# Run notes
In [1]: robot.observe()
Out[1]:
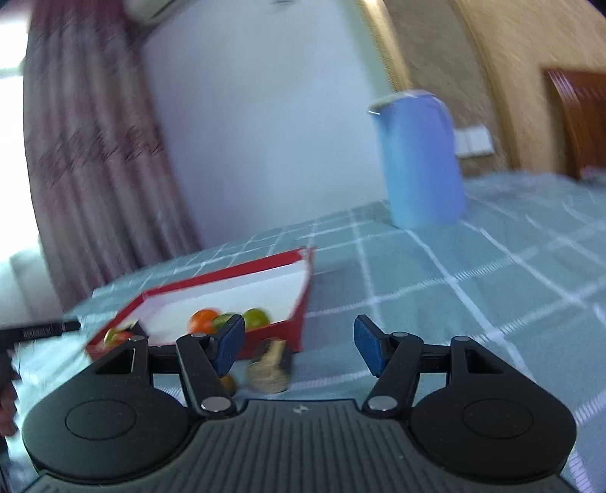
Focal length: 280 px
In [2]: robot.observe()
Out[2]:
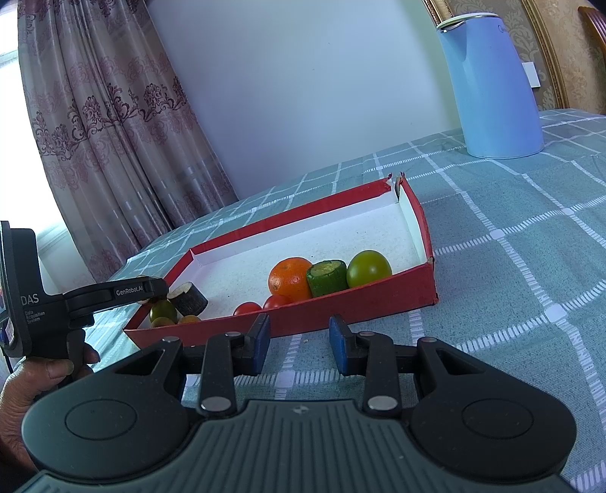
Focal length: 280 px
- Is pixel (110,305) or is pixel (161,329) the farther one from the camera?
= pixel (161,329)
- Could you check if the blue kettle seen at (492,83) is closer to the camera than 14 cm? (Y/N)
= N
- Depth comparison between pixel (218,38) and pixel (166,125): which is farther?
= pixel (166,125)
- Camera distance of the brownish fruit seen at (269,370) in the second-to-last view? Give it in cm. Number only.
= 19.3
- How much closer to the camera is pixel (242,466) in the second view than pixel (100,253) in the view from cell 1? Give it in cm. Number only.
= 96.2
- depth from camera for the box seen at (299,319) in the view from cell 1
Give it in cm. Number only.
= 26.6
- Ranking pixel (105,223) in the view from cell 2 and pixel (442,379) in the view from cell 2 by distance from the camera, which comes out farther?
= pixel (105,223) in the view from cell 2
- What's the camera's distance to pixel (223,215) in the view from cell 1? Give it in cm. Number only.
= 144.3
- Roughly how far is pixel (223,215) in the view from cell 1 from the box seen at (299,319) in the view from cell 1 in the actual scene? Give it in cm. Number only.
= 126.8
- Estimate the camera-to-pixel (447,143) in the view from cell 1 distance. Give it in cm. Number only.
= 41.0
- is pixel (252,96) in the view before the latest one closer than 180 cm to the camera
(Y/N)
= Y
